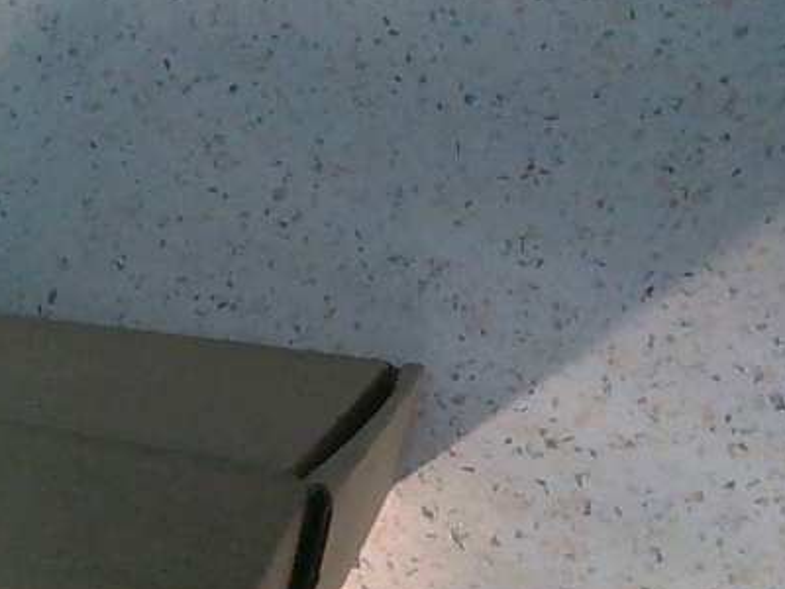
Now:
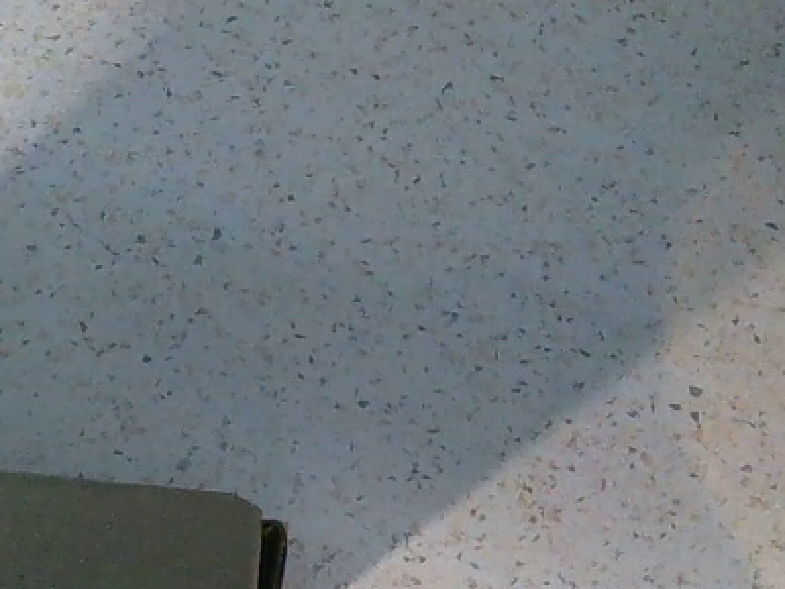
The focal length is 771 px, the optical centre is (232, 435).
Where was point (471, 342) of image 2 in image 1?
[599, 4]
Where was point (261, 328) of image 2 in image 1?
[351, 33]
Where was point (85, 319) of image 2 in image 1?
[167, 56]
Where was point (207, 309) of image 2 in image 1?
[290, 21]
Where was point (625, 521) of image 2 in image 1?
out of view
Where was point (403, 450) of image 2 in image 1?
[515, 146]
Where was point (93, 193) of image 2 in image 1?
out of view
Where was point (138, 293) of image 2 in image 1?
[218, 18]
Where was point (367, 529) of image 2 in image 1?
[476, 237]
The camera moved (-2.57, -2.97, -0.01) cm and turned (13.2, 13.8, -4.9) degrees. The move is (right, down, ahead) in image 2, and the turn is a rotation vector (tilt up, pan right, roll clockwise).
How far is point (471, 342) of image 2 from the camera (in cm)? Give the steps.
Match in image 1: (599, 4)
Lens distortion: small
Without the rotation = (599, 4) rotated by (-13.2, -13.8, 4.9) degrees = (392, 257)
Parallax in y = 257 - 342 = -85 px
Pixels from centre = 257 - 435 = -178 px
Depth = (focal length · move down - pixels from centre · move ahead) / parallax = (771 · (-2.97) - (-178) · (-0.01)) / (-85) = (-2289.87 - 1.78) / (-85) = -2291.65 / (-85) = 27.0 cm
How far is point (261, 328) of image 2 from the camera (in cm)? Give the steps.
Match in image 1: (351, 33)
Lens distortion: small
Without the rotation = (351, 33) rotated by (-13.2, -13.8, 4.9) degrees = (185, 244)
Parallax in y = 244 - 328 = -84 px
Pixels from centre = 244 - 435 = -191 px
Depth = (focal length · move down - pixels from centre · move ahead) / parallax = (771 · (-2.97) - (-191) · (-0.01)) / (-84) = (-2289.87 - 1.91) / (-84) = -2291.78 / (-84) = 27.3 cm
